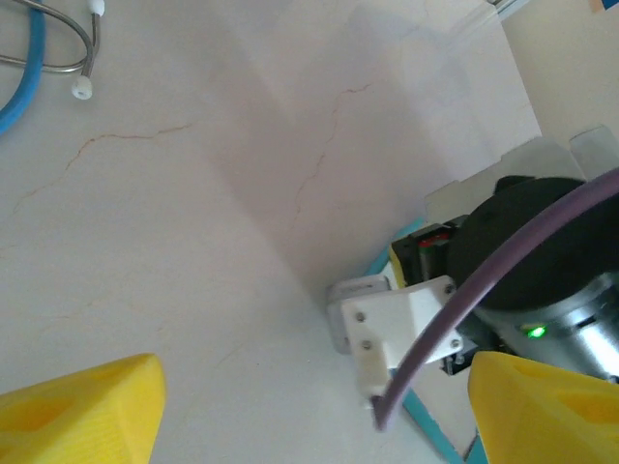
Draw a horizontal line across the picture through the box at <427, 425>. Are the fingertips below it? No.
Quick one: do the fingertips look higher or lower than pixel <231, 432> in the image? The fingertips are higher in the image.
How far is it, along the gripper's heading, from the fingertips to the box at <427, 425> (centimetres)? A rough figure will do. About 16 centimetres, forward only.
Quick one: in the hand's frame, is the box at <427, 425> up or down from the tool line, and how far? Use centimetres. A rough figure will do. The gripper's vertical error to the box at <427, 425>, expressed in its own frame, is 23 centimetres down.
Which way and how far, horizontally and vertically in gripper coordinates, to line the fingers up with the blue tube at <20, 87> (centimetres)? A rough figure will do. The sideways and vertical offset from the gripper's axis to the blue tube at <20, 87> is 17 centimetres to the left and 5 centimetres up.
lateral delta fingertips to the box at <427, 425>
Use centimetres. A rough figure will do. 10 centimetres to the right to line up with the box at <427, 425>.
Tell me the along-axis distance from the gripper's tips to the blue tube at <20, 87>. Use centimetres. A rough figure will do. Approx. 16 centimetres.
